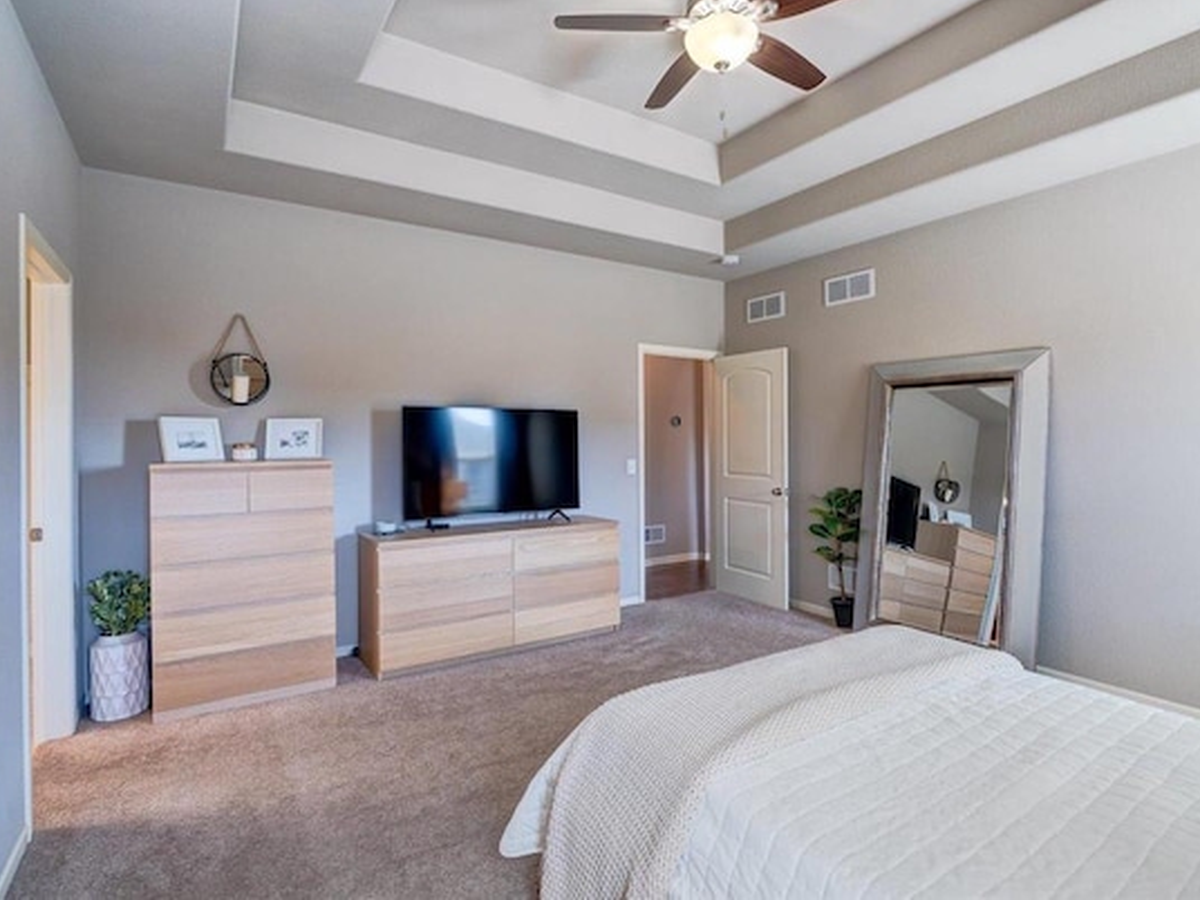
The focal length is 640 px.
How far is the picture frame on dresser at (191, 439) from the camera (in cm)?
332.4
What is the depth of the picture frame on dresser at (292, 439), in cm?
366.4
